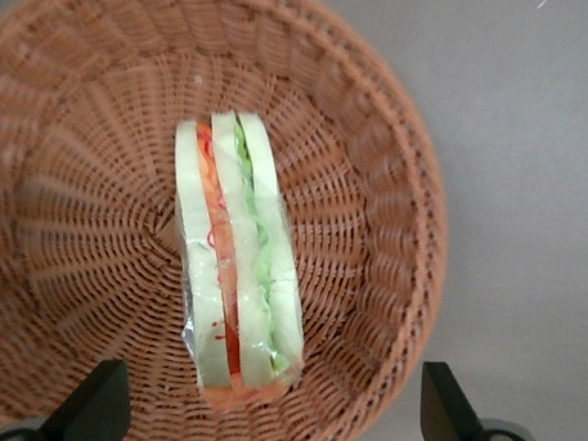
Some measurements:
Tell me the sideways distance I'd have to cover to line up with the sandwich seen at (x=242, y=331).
Probably 1.8 centimetres to the left.
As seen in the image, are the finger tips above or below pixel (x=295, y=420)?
The finger tips appear above pixel (x=295, y=420) in the image.
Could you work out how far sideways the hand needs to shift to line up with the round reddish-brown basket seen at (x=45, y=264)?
Something like 15.6 centimetres to the left.
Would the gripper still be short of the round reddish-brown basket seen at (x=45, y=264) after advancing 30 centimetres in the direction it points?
No.
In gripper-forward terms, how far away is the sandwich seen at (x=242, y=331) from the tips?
Close to 4.5 centimetres.
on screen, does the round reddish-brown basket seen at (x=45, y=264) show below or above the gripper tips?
In the frame, the round reddish-brown basket seen at (x=45, y=264) is above the gripper tips.
